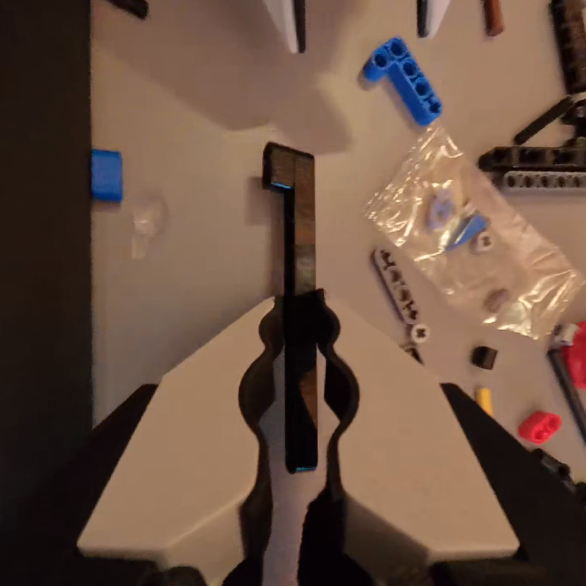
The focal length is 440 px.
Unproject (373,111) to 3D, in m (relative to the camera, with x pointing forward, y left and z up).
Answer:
(0.172, -0.030, 0.065)

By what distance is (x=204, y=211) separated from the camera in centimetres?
15.3

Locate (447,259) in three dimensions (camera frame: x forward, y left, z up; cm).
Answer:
(17.3, -6.0, 1.1)

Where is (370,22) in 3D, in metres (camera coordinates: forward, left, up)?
(0.174, -0.028, 0.097)

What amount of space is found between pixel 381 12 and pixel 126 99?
99mm

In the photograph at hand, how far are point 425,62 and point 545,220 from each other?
0.080 m

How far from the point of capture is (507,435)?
0.080 meters

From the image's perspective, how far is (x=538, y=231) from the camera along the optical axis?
18.7 cm

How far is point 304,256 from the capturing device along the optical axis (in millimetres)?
145

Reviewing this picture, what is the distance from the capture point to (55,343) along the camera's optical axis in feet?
0.410

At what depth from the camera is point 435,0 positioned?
0.415 feet

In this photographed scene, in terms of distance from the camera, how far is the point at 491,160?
17.6cm

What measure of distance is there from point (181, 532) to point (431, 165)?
6.14 inches

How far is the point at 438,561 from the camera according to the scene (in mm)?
58

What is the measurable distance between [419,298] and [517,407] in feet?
0.210

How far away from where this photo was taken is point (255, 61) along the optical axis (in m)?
0.162
